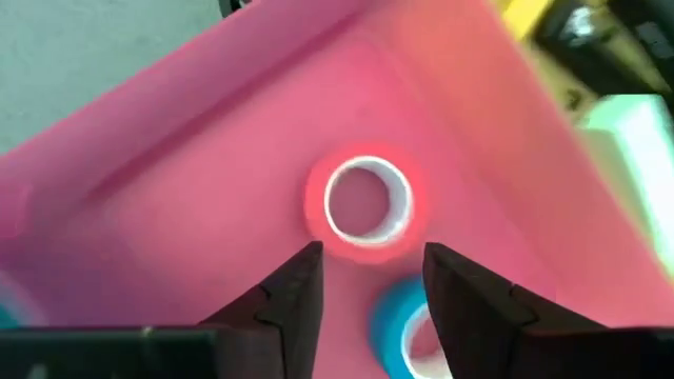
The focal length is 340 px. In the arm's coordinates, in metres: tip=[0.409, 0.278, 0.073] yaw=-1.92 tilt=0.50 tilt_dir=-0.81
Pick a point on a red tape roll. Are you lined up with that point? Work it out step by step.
Red tape roll: pixel (361, 206)
Going straight down, the gripper lands at: (338, 244)
Gap right in the picture ≈ 0.018 m
Gap up in the picture ≈ 0.018 m
Picture right, in the arm's axes = (cos(yaw), sin(yaw)) = (cos(-1.92), sin(-1.92)) = (-0.342, -0.940)
Picture up, in the arm's axes = (-sin(yaw), cos(yaw)) = (0.940, -0.342)
Move = gap right · picture right + gap up · picture up = 0.018 · (-0.342, -0.940) + 0.018 · (0.940, -0.342) = (0.011, -0.023) m
Goal = tip + move = (0.409, 0.278) + (0.011, -0.023) = (0.420, 0.255) m
Length of the move = √(0.011² + (-0.023)²) = 0.025 m
Lined up (within 0.02 m)? 0.025 ≥ 0.02, so no
